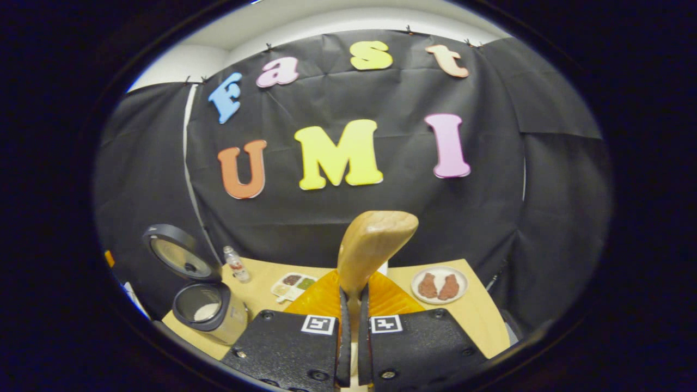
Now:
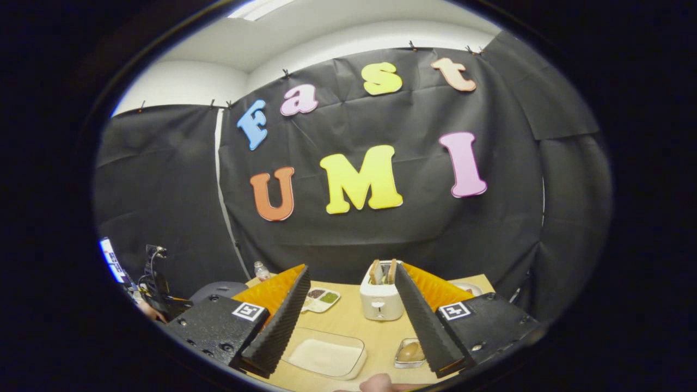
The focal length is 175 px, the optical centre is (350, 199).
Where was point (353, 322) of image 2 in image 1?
hidden
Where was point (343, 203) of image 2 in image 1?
[318, 178]
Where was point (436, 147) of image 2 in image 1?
[421, 125]
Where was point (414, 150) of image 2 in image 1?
[398, 127]
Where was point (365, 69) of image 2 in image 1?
[354, 45]
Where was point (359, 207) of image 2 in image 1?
[336, 183]
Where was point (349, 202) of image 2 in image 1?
[325, 177]
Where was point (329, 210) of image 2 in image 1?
[302, 186]
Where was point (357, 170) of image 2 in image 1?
[335, 143]
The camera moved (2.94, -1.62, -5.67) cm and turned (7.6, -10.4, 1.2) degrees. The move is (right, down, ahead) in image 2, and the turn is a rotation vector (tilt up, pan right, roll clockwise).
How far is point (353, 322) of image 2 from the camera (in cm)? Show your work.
Match in image 1: hidden, so can't triangulate
Depth ~ 44.7 cm
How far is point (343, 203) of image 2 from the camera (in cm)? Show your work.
Match in image 1: (318, 178)
Lens distortion: small
Corrected for the turn = (318, 178) rotated by (-7.6, 10.4, -1.2) degrees = (350, 202)
Disparity in x = 350 - 343 = 7 px, too small to triangulate
Depth ~ 80.3 cm
